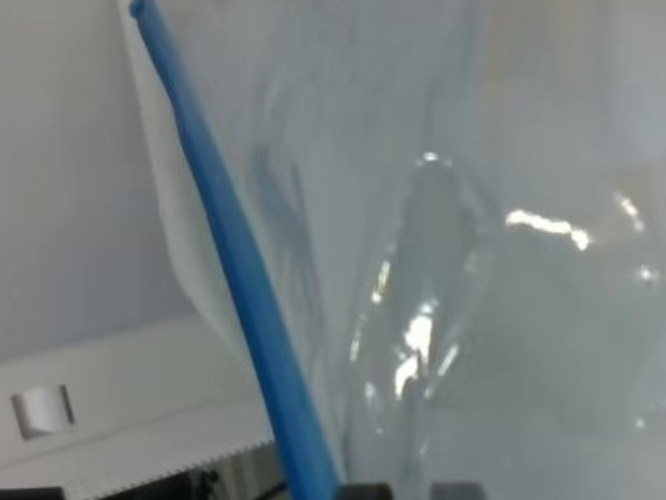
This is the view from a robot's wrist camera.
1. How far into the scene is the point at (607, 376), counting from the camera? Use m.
It's about 0.267 metres away.
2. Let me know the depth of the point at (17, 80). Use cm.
Its depth is about 83.5 centimetres.
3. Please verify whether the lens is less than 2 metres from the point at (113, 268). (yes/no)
Yes.
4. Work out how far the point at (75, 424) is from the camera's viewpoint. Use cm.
Close to 158.8 centimetres.
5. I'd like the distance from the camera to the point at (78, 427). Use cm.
Roughly 159.3 centimetres from the viewpoint.
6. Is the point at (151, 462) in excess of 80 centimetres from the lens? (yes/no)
Yes.
